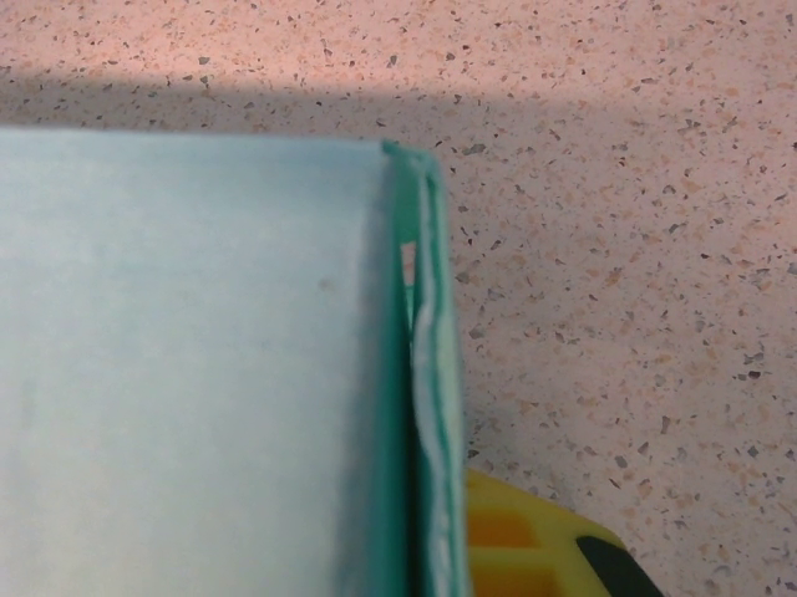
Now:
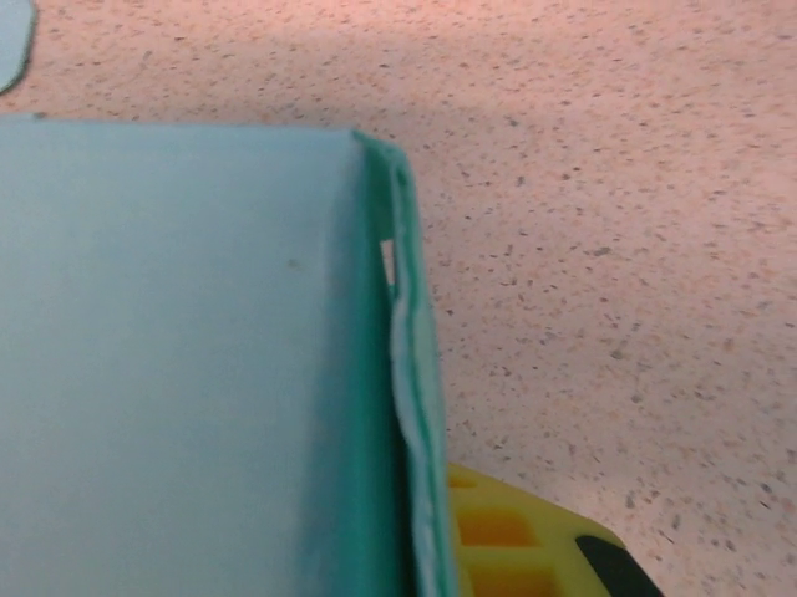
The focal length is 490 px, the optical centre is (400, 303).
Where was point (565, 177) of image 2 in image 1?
[450, 57]
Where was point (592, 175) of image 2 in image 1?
[483, 56]
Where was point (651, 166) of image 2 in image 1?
[565, 45]
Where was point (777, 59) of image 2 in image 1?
out of view
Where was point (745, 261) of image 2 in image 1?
[663, 170]
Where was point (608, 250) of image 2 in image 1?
[482, 148]
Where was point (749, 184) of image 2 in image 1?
[692, 71]
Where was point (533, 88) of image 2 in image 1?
out of view
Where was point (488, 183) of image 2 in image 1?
[353, 63]
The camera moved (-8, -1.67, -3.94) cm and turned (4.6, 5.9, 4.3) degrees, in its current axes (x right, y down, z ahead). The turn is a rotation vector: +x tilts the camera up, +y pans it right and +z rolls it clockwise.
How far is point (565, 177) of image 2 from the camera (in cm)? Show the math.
In image 1: (450, 57)
Lens distortion: small
Without the rotation = (450, 57) rotated by (-4.6, -5.9, -4.3) degrees = (382, 104)
Parallax in x = 382 − 565 = -183 px
Pixels from centre = 382 − 400 = -18 px
Depth = (focal length × move right − pixels from centre × move ahead) ÷ parallax = (490 × (-8) − (-18) × (-3.94)) ÷ (-183) = (-3920 − 70.92) ÷ (-183) = -3990.92 ÷ (-183) = 21.8 cm
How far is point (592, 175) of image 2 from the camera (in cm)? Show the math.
In image 1: (483, 56)
Lens distortion: small
Without the rotation = (483, 56) rotated by (-4.6, -5.9, -4.3) degrees = (413, 102)
Parallax in x = 413 − 592 = -179 px
Pixels from centre = 413 − 400 = 13 px
Depth = (focal length × move right − pixels from centre × move ahead) ÷ parallax = (490 × (-8) − 13 × (-3.94)) ÷ (-179) = (-3920 − (-51.22)) ÷ (-179) = -3868.78 ÷ (-179) = 21.6 cm
